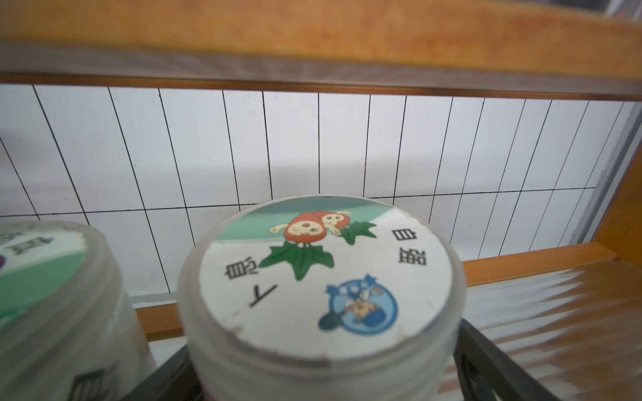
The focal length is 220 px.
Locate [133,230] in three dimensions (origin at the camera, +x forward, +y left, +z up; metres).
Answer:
(0.344, 0.304, -0.041)

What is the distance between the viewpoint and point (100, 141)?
29.8cm

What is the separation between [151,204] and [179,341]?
273 millimetres

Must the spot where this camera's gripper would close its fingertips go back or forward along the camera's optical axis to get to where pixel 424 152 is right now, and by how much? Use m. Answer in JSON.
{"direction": "forward", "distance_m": 0.279}

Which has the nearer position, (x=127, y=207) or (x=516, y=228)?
(x=127, y=207)

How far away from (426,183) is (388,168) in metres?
0.078

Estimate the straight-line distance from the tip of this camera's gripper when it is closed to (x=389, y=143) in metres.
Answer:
0.310

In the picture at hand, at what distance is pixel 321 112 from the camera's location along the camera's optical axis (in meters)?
0.325

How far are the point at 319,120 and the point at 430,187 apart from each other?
22.4 centimetres

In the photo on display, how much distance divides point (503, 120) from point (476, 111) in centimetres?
5.8

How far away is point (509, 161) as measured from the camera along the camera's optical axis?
41.5 centimetres

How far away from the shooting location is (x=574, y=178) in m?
0.453

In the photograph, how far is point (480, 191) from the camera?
42.9 centimetres

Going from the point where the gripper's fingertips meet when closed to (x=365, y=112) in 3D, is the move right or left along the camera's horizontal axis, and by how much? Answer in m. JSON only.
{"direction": "right", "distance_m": 0.049}

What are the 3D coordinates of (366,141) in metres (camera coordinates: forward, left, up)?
(0.353, -0.053, 0.088)

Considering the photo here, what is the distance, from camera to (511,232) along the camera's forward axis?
49.1 centimetres

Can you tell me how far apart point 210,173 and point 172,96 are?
10.1 centimetres

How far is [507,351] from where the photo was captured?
0.140 metres

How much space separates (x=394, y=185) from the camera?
38.9 cm

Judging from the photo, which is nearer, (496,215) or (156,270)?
(156,270)

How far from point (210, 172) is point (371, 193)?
256 millimetres

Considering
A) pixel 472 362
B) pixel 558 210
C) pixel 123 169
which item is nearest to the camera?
pixel 472 362

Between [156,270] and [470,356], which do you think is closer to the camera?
[470,356]

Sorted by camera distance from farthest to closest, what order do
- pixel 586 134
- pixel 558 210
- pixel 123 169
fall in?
pixel 558 210, pixel 586 134, pixel 123 169

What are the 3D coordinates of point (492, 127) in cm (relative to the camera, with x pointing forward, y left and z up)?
(37.9, -26.7, 11.6)

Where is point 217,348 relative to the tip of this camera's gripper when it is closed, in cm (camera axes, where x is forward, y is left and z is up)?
(-4.0, 2.8, 1.7)

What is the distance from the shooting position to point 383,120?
1.126ft
